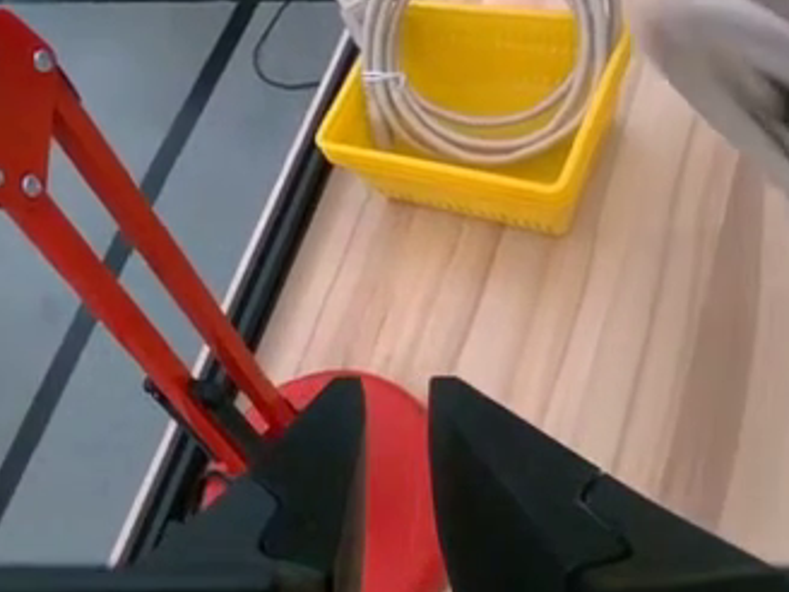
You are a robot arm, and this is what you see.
the yellow basket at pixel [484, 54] L/R of the fingertips: right
the yellow basket height off gripper centerline, wrist view: 24 mm up
